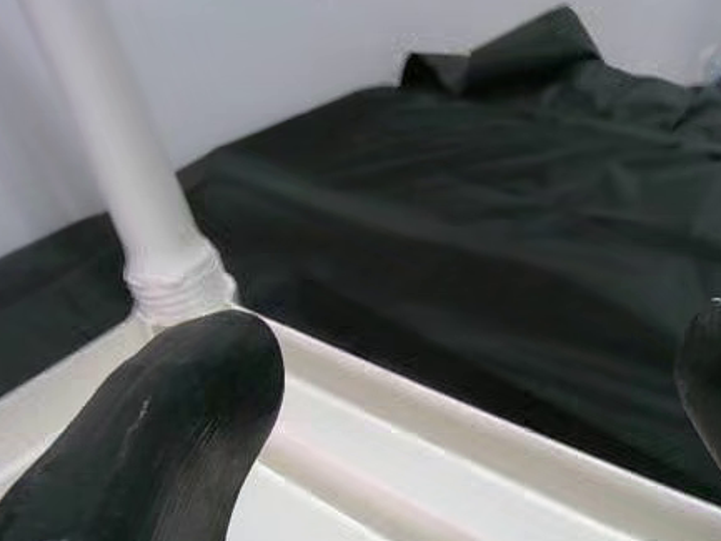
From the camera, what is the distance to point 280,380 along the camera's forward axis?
4.02 inches

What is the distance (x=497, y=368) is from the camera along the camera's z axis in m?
0.33

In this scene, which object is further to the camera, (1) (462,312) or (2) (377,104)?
(2) (377,104)

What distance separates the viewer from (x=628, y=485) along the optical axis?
22.4 centimetres

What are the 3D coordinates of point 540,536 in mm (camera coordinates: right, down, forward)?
(65, 96, 233)

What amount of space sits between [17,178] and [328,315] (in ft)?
0.99

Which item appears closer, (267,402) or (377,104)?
(267,402)

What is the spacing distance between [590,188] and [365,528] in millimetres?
323

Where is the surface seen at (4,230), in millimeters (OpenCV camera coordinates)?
(-276, -30, 547)

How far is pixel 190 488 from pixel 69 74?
0.29 m

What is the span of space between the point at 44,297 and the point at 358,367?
0.886 feet

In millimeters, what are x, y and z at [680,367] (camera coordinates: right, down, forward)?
(48, 15, 97)

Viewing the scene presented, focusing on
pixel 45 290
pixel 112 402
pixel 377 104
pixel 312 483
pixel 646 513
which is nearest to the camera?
pixel 112 402

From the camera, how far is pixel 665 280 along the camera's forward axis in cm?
37.5

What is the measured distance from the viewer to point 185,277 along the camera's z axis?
0.37 m

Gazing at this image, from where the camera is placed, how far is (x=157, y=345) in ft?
0.27

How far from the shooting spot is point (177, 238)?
0.36 metres

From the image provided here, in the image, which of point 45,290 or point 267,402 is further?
point 45,290

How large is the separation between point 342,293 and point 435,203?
0.13 metres

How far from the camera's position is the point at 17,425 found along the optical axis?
339mm

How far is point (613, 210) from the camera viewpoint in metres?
0.46

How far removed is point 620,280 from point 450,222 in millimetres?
131

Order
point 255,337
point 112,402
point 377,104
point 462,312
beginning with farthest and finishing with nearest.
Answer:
point 377,104 → point 462,312 → point 255,337 → point 112,402
